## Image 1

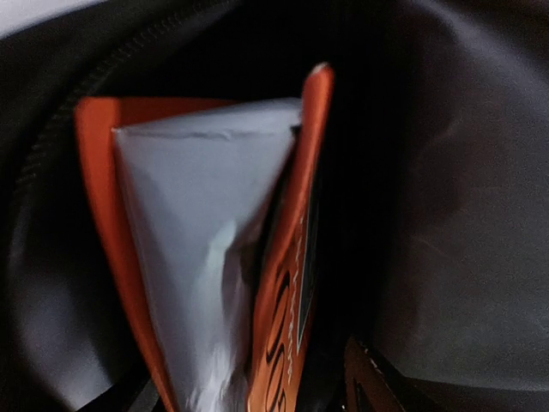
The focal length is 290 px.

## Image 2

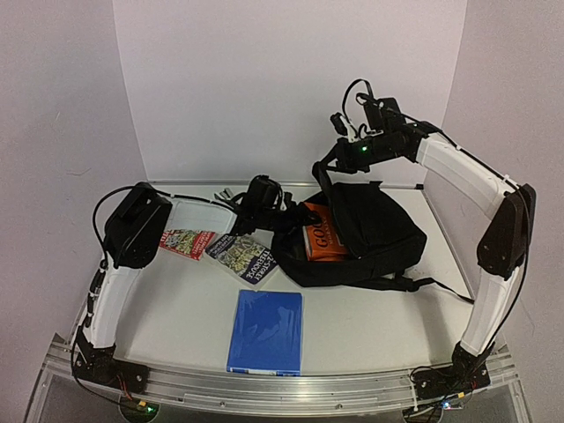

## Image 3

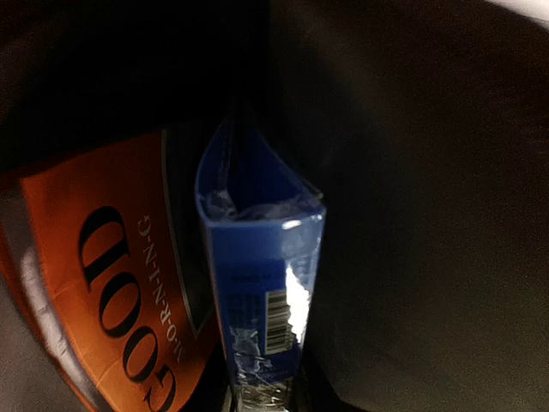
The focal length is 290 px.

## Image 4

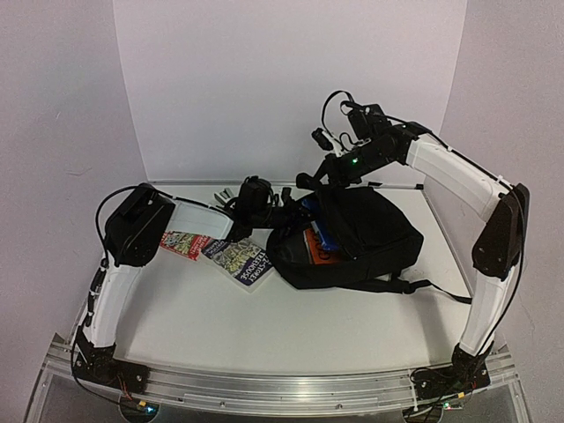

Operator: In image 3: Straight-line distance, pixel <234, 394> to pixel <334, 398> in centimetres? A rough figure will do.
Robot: Approx. 3 cm
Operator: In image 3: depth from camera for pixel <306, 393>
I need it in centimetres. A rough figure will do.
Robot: Approx. 6 cm
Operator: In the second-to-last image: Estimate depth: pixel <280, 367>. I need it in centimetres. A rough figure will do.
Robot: Approx. 6 cm
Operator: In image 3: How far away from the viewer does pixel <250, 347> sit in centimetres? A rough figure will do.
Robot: Approx. 6 cm
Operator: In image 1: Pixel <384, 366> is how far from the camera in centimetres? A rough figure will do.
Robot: Approx. 7 cm
